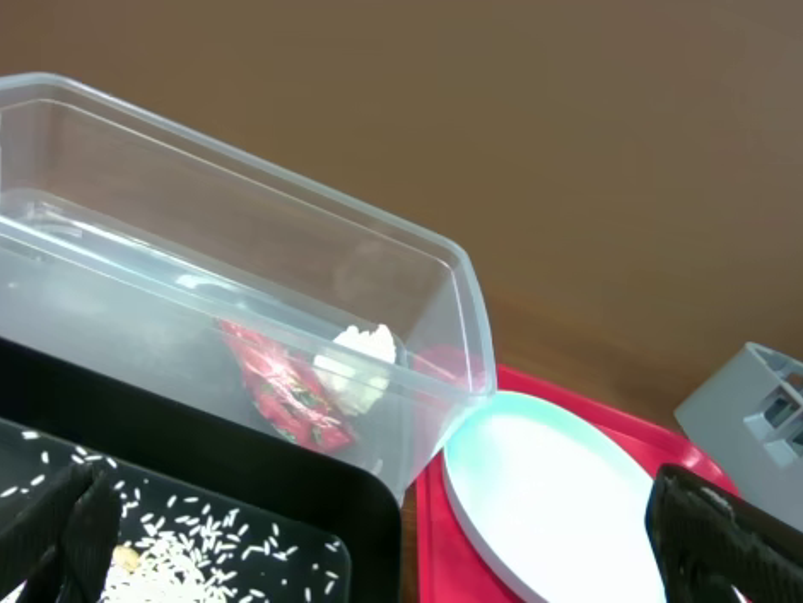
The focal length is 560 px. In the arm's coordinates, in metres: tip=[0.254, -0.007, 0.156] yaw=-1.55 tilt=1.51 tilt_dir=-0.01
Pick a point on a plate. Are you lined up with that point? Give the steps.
Plate: pixel (547, 485)
Going straight down, the gripper lands: below the image
Offset right in the image ≈ 0.194 m
Offset up in the image ≈ 0.200 m
Image right, in the arm's axes = (cos(yaw), sin(yaw)) = (cos(-1.55), sin(-1.55)) = (0.021, -1.000)
Image up, in the arm's axes = (-sin(yaw), cos(yaw)) = (1.000, 0.021)
Move = offset right × image right + offset up × image up = 0.194 × (0.021, -1.000) + 0.200 × (1.000, 0.021) = (0.204, -0.190) m
Goal = tip + move = (0.254, -0.007) + (0.204, -0.190) = (0.458, -0.197) m
Length of the move = √(0.204² + (-0.190)²) = 0.279 m
Lined up (within 0.02 m)? 0.279 ≥ 0.02, so no
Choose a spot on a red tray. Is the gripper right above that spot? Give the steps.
Red tray: pixel (448, 557)
Going straight down, the gripper lands: below the image
Offset right in the image ≈ 0.114 m
Offset up in the image ≈ 0.128 m
Image right, in the arm's axes = (cos(yaw), sin(yaw)) = (cos(-1.55), sin(-1.55)) = (0.021, -1.000)
Image up, in the arm's axes = (-sin(yaw), cos(yaw)) = (1.000, 0.021)
Move = offset right × image right + offset up × image up = 0.114 × (0.021, -1.000) + 0.128 × (1.000, 0.021) = (0.130, -0.111) m
Goal = tip + move = (0.254, -0.007) + (0.130, -0.111) = (0.384, -0.118) m
Length of the move = √(0.130² + (-0.111)²) = 0.171 m
Lined up (within 0.02 m)? 0.171 ≥ 0.02, so no
